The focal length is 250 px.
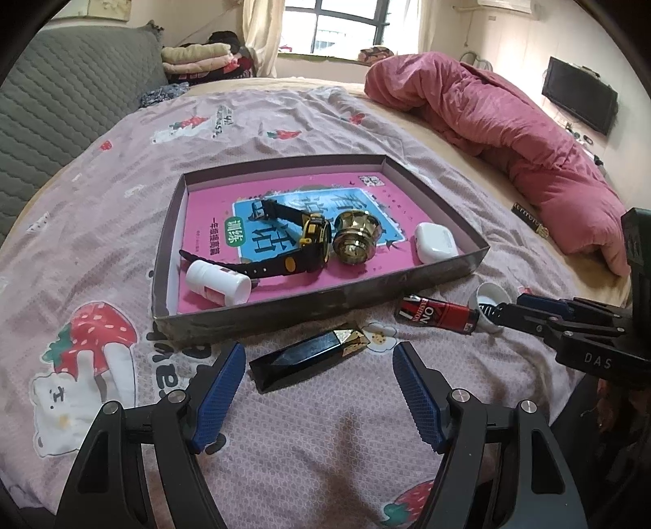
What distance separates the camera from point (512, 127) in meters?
0.381

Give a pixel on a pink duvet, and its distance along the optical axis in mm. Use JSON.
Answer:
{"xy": [508, 121], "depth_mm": 392}

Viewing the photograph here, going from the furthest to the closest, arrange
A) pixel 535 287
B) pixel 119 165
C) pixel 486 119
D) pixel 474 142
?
pixel 474 142 → pixel 486 119 → pixel 119 165 → pixel 535 287

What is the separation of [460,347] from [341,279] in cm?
12.1

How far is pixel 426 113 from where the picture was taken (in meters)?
0.747

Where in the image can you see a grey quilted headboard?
(61, 106)

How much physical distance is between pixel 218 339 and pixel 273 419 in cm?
6.9

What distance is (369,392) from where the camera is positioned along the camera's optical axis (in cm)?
15.9

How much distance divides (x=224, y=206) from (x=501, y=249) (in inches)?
14.79

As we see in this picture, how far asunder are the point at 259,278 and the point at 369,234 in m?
0.097

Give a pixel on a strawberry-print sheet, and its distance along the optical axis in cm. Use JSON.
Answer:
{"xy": [284, 118], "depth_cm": 51.4}

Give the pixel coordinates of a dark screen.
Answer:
(580, 99)

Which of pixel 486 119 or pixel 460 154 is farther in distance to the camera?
pixel 460 154

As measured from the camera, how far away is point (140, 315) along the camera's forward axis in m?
0.168

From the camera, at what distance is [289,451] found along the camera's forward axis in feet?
0.411

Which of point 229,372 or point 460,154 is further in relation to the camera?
point 460,154

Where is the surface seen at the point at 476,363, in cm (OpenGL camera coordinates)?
(13.2, -7.1, -17.5)

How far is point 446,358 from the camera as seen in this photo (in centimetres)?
18.1

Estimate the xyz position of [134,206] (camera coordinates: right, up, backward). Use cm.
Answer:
(-24.7, 9.6, -25.4)

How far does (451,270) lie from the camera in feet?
0.700

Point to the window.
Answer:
(346, 24)

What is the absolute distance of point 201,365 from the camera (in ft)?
0.488
